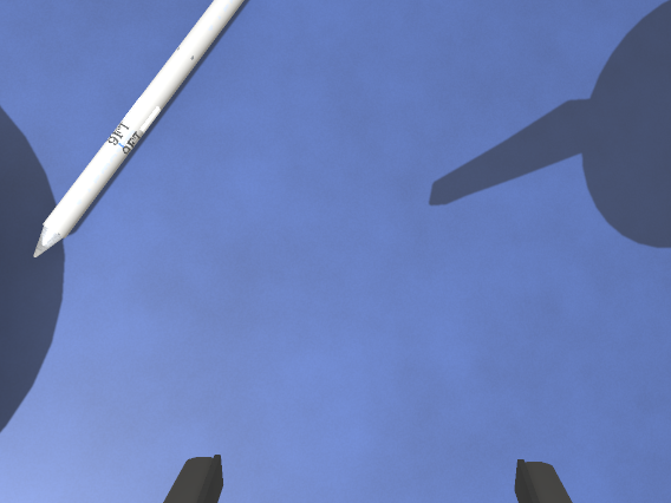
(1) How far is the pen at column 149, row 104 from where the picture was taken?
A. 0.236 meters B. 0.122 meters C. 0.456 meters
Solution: A
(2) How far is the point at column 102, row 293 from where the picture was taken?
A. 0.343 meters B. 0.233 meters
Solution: B
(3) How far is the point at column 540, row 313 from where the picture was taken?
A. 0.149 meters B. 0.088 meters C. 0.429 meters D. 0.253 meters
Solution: D
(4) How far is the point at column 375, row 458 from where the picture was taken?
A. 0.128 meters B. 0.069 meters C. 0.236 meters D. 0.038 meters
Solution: C
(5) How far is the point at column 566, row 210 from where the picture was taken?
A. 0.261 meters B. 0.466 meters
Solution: A
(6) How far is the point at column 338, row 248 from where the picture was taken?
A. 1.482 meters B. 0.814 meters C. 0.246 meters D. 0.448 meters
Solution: C
